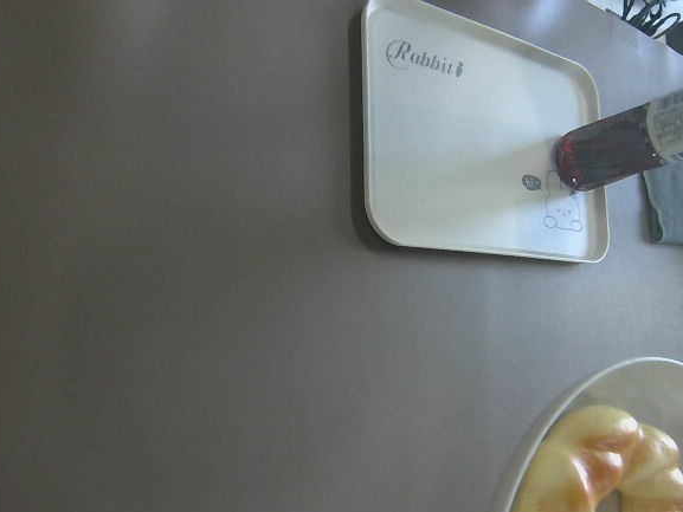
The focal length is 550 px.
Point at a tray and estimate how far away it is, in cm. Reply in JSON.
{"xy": [470, 105], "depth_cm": 51.2}
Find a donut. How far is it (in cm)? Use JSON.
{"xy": [599, 452], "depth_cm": 19.3}
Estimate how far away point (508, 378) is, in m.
0.50
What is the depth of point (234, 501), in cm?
35.3
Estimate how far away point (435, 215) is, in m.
0.47
